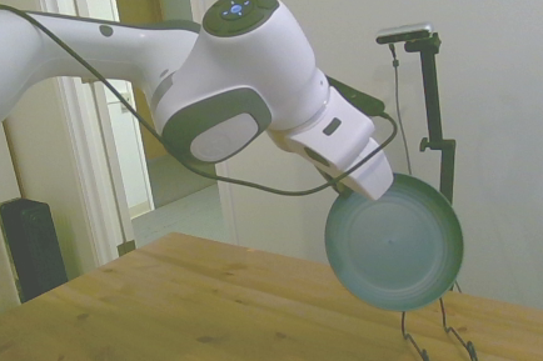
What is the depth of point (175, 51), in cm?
49.8
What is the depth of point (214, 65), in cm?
43.6
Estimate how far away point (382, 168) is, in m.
0.524
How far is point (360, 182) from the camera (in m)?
0.517
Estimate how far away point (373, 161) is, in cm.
51.4
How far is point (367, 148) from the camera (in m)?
0.512
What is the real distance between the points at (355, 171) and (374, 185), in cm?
3.5
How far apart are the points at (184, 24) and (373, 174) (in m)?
0.262
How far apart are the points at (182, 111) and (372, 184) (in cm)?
22.1
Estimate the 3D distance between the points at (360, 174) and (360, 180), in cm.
0.7
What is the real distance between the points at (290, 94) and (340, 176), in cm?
14.7
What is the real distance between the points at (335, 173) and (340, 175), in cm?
0.9
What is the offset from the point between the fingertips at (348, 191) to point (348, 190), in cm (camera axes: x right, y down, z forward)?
-0.5, -0.2, -2.3
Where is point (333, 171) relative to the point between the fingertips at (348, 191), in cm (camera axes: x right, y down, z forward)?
-4.2, -2.7, -11.4
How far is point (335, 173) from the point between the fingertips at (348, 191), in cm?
12.7
